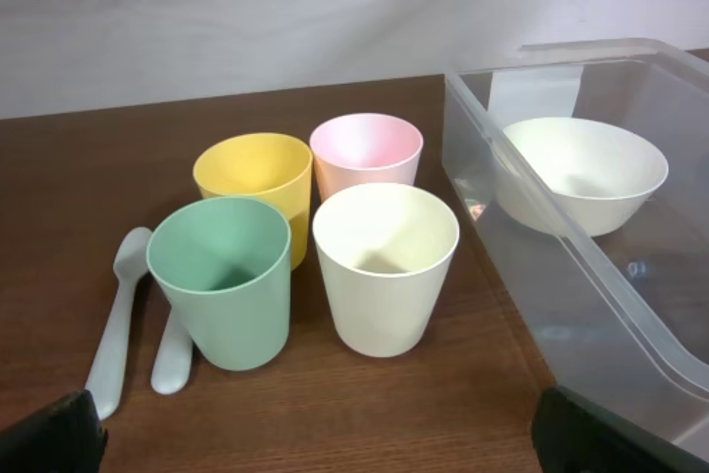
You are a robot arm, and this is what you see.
Q1. Is the cup seen at (384,228) sitting left or right of the fingertips?
A1. right

Q2. Along the approach axis, how far is the container seen at (660,371) ahead of the jaws, in inches? A rough figure will do.
A2. About 2 inches, forward only.

Q3. what's the side-to-side gap from the fingers to the container seen at (660,371)
Use inches. A rough figure will do.
A3. Estimate: 5 inches right.

